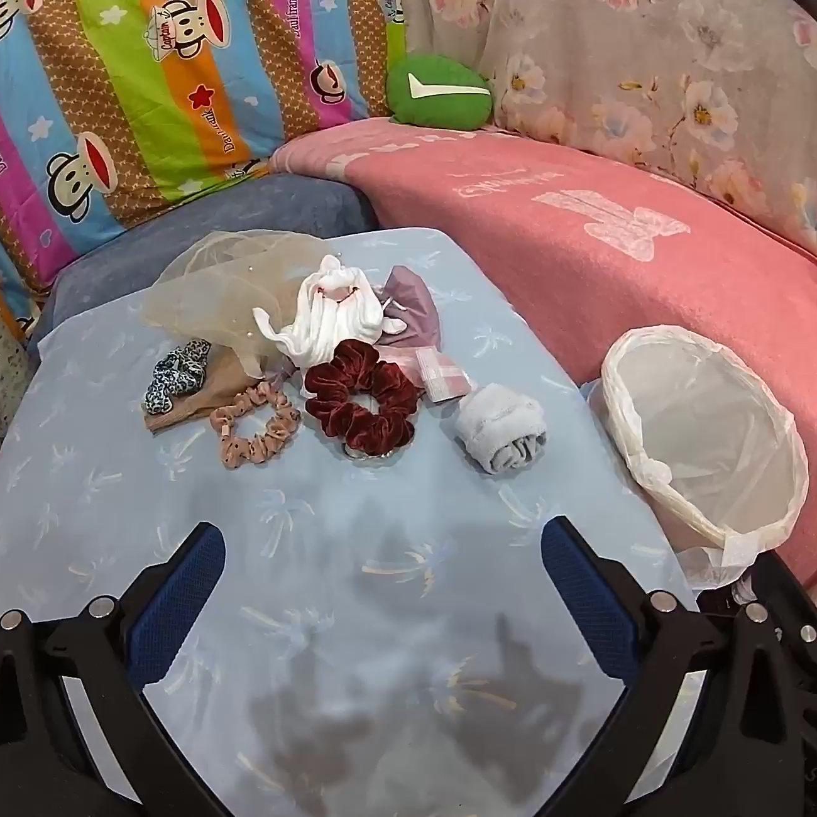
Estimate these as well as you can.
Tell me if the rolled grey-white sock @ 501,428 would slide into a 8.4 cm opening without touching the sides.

yes

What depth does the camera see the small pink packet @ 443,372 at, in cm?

28.4

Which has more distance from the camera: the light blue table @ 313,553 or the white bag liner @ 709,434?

white bag liner

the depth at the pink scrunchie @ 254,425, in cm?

30.5

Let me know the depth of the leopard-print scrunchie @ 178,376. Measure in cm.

30.6

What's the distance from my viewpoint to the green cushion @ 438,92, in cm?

90.6

